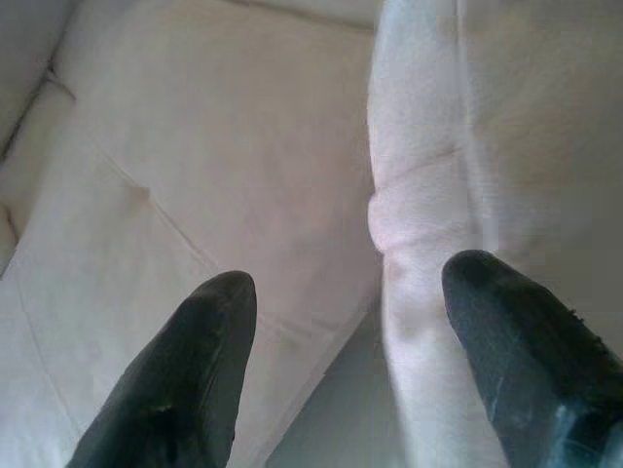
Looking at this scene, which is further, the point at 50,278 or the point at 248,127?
the point at 50,278

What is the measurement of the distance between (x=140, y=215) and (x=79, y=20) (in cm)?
69.6

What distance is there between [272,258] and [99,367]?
27.1 cm

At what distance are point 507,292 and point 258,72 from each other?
39.4 centimetres

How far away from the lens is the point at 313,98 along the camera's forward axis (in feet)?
1.188

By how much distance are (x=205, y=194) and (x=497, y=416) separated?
1.244ft

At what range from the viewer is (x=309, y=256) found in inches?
13.48

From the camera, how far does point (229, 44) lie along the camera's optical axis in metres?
0.458

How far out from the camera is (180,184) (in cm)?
44.6

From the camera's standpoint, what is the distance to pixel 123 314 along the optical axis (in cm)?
45.4

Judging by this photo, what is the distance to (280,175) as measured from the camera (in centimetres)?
36.1

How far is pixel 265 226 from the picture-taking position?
361 millimetres

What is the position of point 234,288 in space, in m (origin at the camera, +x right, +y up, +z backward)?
(-0.018, -0.012, -0.087)

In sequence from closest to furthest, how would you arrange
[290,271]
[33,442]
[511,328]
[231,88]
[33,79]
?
[511,328], [290,271], [231,88], [33,442], [33,79]

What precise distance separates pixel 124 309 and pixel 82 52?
2.271 feet

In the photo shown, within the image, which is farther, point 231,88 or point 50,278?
point 50,278

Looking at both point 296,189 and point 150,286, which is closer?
point 296,189

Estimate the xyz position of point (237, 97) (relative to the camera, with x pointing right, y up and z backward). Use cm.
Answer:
(-8.2, 14.5, -42.2)

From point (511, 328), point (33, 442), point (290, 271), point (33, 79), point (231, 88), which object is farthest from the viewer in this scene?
point (33, 79)

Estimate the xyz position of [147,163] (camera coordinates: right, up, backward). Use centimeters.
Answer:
(-21.2, 8.9, -50.1)

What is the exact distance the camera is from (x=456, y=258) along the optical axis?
0.100 m

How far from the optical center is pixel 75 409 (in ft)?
1.540

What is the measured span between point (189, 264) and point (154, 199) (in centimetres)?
11.7
